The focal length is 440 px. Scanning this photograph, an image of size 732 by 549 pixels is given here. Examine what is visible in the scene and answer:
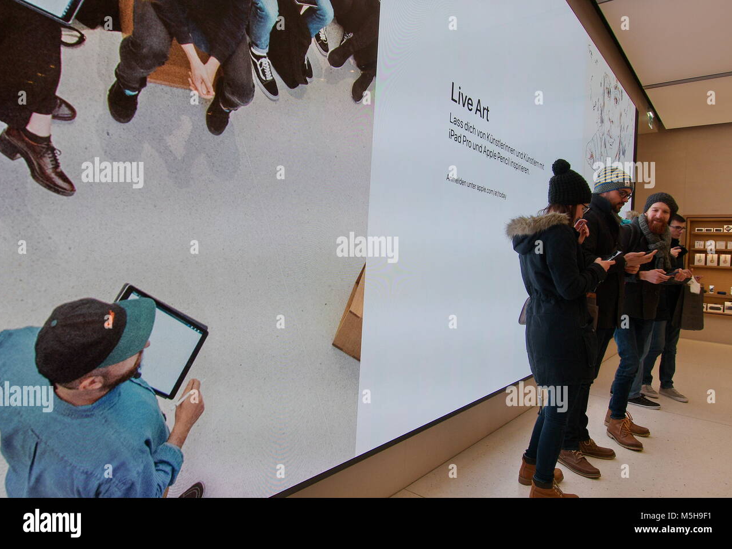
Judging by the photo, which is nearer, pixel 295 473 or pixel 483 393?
pixel 295 473

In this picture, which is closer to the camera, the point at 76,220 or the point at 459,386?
the point at 76,220

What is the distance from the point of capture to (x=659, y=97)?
6915 mm

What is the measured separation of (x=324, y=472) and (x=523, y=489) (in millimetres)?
1135

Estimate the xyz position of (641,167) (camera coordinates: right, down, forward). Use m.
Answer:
(5.41, -2.10, 8.69)

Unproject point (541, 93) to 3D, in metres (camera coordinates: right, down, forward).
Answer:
(1.24, -1.28, 3.13)

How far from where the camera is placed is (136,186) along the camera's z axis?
1.10m

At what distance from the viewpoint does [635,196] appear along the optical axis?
325 inches

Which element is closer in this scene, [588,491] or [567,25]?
[588,491]

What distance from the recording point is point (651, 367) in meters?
3.97

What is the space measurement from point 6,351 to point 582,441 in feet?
9.34

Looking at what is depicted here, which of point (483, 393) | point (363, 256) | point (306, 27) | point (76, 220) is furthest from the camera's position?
point (483, 393)

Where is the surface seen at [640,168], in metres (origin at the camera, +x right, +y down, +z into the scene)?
(5.36, -2.07, 8.62)

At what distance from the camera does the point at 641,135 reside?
338 inches

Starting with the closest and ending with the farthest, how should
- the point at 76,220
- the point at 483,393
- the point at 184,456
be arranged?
1. the point at 76,220
2. the point at 184,456
3. the point at 483,393

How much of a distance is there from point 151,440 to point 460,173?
1.83m

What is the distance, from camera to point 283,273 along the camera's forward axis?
1471 mm

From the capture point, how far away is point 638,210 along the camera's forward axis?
27.6ft

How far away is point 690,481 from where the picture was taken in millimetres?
2393

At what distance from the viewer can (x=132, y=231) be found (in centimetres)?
110

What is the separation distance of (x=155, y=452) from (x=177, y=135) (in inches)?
32.8

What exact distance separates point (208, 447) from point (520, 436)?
2.26 m
